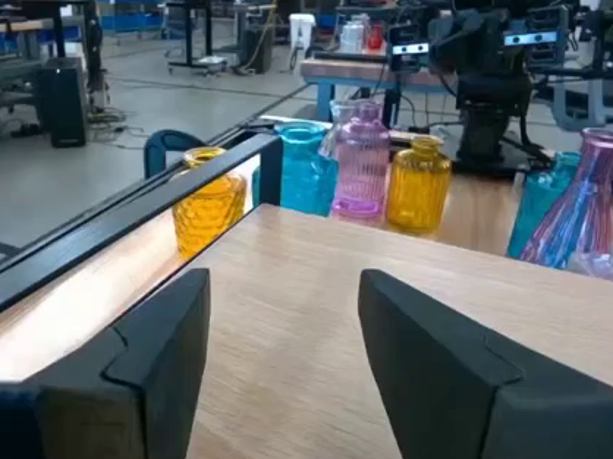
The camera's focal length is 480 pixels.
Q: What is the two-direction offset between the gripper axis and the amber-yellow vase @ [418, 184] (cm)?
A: right 17.0 centimetres; down 9.3 centimetres
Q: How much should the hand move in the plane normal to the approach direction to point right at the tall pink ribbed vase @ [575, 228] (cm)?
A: right 24.9 centimetres; down 8.7 centimetres
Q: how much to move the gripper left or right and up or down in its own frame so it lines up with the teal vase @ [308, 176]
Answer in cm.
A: right 4.2 centimetres; down 6.0 centimetres
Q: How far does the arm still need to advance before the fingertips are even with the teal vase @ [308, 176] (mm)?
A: 301 millimetres
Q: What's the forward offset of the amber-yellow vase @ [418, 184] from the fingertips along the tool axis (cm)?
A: 38.8 centimetres
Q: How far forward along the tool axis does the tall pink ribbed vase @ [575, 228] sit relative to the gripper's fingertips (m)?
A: 0.251 metres
